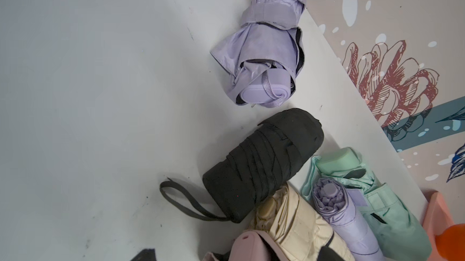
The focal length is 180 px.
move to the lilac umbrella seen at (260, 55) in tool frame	right 1.0 inches, up 3.5 inches and forward 5.8 inches
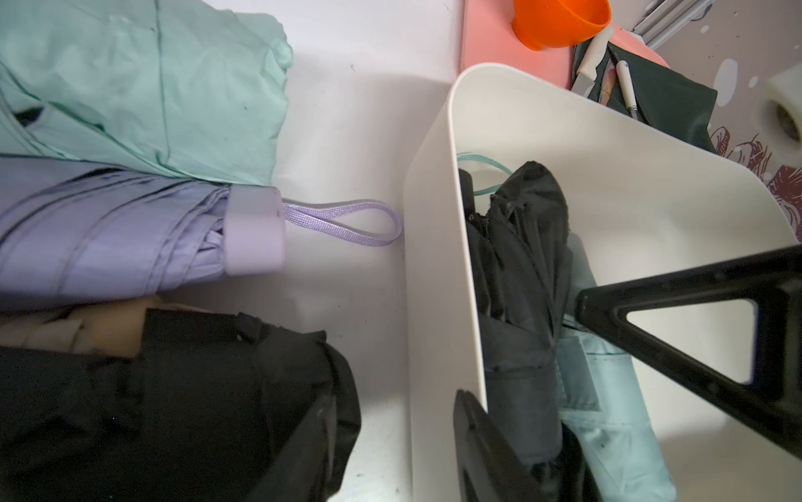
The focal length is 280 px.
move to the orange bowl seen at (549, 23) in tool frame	right 6.1 inches, up 5.8 inches and forward 11.1 inches
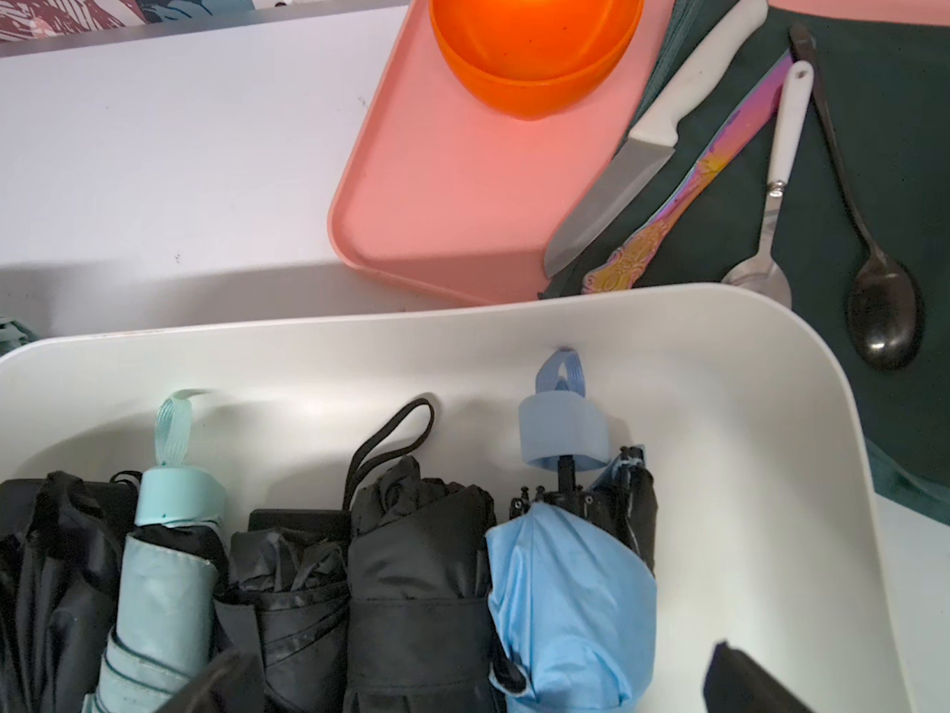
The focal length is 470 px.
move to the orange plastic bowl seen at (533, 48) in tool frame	right 1.2 inches, up 5.5 inches and forward 10.8 inches
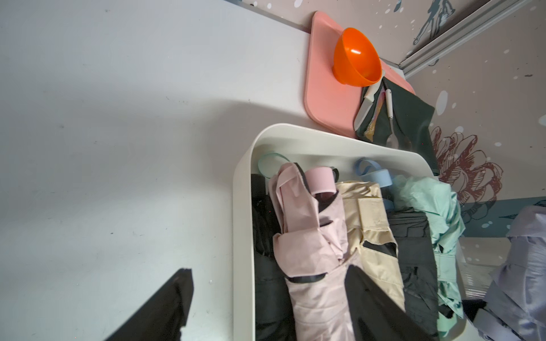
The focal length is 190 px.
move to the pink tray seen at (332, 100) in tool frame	right 5.0 inches, up 1.0 inches and forward 13.2 inches
